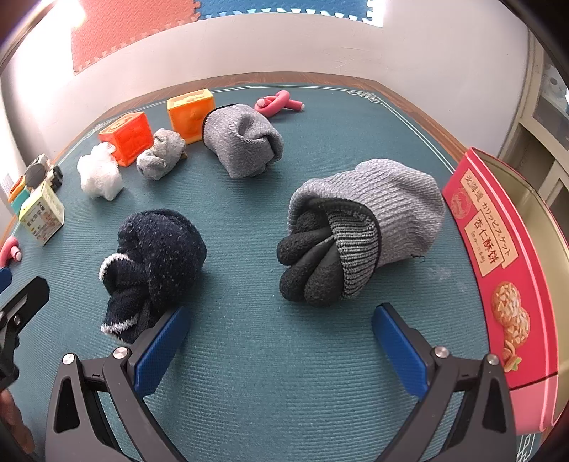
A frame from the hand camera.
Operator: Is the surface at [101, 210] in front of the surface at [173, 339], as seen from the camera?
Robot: no
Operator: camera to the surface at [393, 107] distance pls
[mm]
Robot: 347 millimeters
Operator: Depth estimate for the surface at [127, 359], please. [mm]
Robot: 60 millimeters
